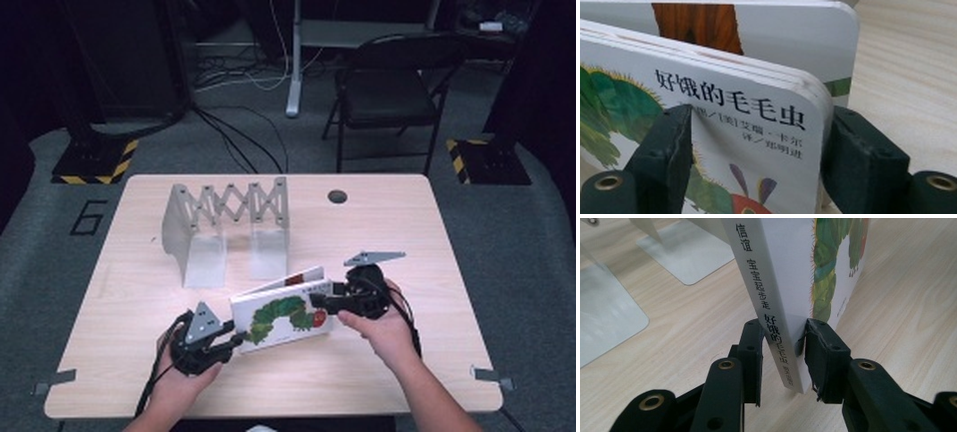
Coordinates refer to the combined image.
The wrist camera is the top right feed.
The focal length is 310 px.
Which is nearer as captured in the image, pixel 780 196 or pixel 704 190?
pixel 780 196

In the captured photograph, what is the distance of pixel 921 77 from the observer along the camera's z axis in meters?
0.22

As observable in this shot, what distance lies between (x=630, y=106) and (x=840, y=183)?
0.296 ft

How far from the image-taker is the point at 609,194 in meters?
0.06

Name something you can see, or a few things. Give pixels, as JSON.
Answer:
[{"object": "back cover", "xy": [770, 24]}]

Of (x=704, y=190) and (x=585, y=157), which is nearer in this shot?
(x=704, y=190)

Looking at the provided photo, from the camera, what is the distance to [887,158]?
7.1cm

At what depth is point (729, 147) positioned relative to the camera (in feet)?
0.34

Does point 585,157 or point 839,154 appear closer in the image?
point 839,154

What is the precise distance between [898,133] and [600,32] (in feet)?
0.58

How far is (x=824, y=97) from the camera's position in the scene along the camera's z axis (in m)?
0.08

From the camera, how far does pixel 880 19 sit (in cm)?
25.4

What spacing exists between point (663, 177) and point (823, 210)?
14.2 centimetres

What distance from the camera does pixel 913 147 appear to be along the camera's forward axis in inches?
7.83

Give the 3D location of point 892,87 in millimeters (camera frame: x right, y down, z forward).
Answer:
(83, -13, 222)

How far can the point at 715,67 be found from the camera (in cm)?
8.1

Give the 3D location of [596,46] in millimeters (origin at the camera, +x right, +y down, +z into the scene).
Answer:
(-59, -21, 99)

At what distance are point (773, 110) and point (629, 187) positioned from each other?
4.0 cm
